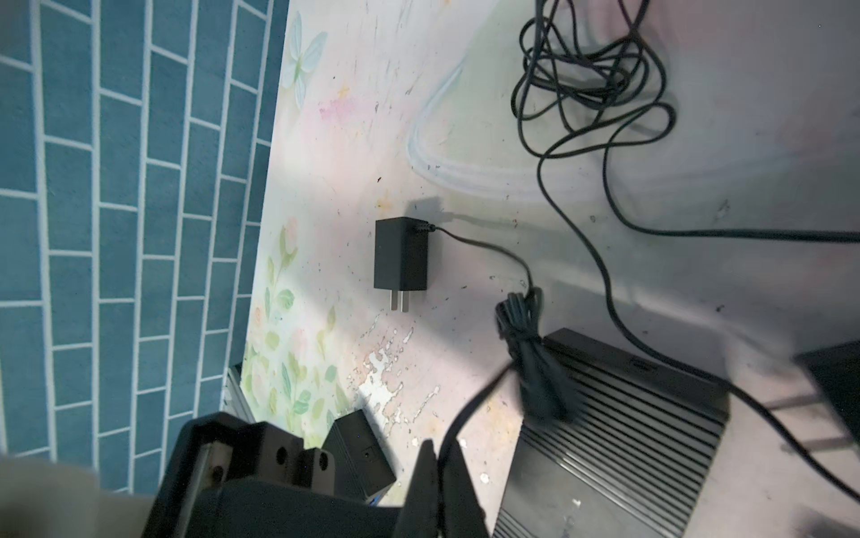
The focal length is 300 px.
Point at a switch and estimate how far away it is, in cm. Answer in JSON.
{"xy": [619, 442], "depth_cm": 12.1}
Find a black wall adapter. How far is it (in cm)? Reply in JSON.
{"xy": [399, 254], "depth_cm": 21.4}
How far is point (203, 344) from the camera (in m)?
0.527
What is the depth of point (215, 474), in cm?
11.2
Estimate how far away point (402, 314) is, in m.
0.249
